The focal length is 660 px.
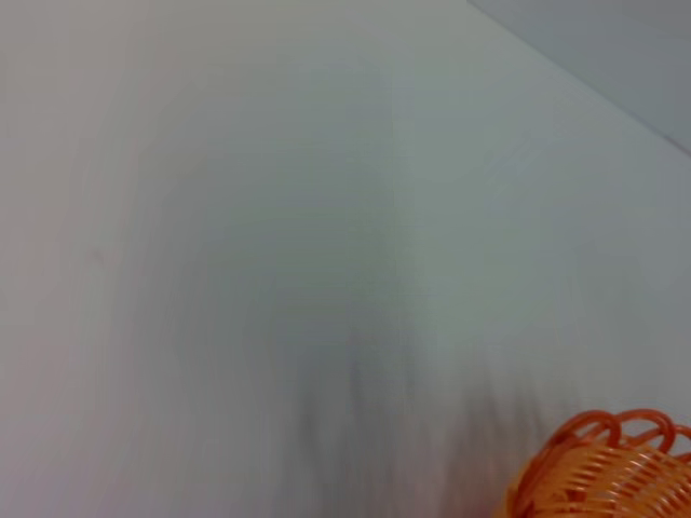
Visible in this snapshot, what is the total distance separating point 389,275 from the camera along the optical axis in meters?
0.23

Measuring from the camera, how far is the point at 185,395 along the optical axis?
16.5cm

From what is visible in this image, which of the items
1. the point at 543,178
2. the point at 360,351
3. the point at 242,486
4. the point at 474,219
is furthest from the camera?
the point at 543,178

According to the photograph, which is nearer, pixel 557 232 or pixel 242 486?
pixel 242 486

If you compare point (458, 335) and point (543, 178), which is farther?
point (543, 178)

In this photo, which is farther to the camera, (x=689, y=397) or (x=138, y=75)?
(x=689, y=397)

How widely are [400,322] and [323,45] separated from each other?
0.12 meters

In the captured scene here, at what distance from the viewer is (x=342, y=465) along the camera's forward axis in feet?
0.62

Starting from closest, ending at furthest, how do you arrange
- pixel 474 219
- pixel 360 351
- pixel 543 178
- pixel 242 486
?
pixel 242 486, pixel 360 351, pixel 474 219, pixel 543 178

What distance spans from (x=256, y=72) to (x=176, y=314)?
10.1cm

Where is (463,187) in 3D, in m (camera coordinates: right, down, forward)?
(0.055, -0.033, 0.291)

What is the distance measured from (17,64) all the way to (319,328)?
0.361 feet

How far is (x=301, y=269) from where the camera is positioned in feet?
0.68

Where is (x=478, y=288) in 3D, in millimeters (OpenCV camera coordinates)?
(57, 11, 266)

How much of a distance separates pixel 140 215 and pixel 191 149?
0.102ft

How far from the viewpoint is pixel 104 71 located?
190 mm

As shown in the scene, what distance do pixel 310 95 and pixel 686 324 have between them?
274 mm

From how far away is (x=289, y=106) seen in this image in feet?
0.78

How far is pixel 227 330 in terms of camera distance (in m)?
0.18

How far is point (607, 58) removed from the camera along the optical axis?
0.41 metres

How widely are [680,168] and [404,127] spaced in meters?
0.32

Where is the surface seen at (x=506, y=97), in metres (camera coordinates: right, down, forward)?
(0.091, -0.088, 0.355)

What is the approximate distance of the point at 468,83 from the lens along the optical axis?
1.093ft
